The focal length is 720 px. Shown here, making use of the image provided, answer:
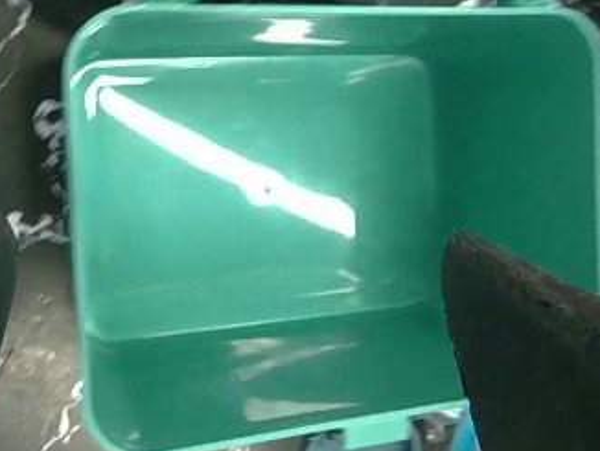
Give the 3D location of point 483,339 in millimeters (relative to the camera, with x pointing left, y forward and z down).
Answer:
(-31, 128, 19)

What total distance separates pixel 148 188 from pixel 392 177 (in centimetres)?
13.8

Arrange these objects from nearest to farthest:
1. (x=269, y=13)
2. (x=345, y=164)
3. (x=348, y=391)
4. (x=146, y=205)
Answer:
(x=269, y=13) → (x=348, y=391) → (x=146, y=205) → (x=345, y=164)

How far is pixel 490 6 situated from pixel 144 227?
0.638 ft

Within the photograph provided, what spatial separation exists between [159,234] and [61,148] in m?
0.07

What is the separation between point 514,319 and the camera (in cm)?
11.5

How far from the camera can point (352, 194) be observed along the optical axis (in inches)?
15.85

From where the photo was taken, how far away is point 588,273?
32.0 cm

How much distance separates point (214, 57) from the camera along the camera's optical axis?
1.198ft

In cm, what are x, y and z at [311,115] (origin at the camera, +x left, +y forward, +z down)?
(-0.6, 38.9, -6.0)

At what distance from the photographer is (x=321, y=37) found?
32.4cm

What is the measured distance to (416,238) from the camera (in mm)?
420

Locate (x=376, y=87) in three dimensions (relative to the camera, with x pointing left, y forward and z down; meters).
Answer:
(-0.042, 0.402, -0.077)

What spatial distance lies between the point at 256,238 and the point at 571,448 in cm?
29.5

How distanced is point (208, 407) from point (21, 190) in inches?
5.64

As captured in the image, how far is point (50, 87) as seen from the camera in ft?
1.12

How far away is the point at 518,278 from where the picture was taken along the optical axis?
4.53 inches

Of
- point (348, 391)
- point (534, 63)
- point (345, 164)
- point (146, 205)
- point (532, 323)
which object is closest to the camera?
point (532, 323)

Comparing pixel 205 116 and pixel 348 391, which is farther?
pixel 205 116

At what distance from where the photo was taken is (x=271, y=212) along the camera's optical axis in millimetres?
387

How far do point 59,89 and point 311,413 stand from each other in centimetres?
19.3

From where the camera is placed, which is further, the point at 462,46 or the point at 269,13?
the point at 462,46

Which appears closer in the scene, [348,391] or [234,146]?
[348,391]
